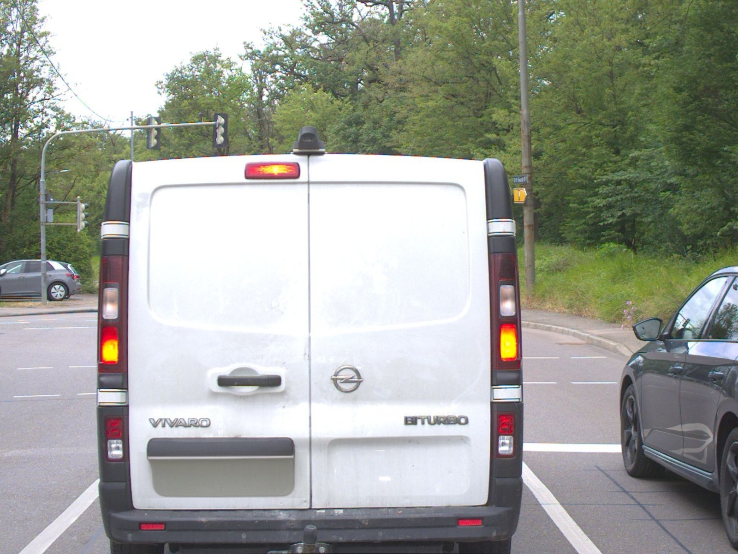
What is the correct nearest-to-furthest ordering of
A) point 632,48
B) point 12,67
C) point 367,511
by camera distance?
point 367,511
point 632,48
point 12,67

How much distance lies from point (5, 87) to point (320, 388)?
6303 centimetres

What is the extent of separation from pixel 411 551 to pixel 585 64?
3768cm

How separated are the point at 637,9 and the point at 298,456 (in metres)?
39.0

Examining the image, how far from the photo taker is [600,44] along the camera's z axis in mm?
43302

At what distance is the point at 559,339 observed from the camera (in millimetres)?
26971

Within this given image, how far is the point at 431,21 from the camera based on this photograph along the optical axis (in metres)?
79.7

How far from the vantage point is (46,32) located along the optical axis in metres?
66.6

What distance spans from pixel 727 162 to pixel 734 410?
27411 mm

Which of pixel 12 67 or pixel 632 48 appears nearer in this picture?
pixel 632 48

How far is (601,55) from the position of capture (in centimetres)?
4461

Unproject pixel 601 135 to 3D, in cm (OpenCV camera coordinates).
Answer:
(645, -390, 4388)

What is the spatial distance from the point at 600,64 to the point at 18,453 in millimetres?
33645

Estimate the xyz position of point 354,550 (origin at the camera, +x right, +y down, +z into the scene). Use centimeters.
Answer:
(-6, 112, 651)

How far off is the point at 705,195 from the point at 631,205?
3.18 m

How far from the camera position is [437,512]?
6570 millimetres

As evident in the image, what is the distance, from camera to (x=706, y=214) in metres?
38.6

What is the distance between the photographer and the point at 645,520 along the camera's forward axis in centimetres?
921

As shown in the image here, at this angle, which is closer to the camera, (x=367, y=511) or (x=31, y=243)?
(x=367, y=511)

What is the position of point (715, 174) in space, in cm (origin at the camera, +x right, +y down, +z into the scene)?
(839, -247, 3831)

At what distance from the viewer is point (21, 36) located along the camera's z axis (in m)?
69.2

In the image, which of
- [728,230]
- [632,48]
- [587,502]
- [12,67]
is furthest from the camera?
[12,67]

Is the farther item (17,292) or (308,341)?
(17,292)
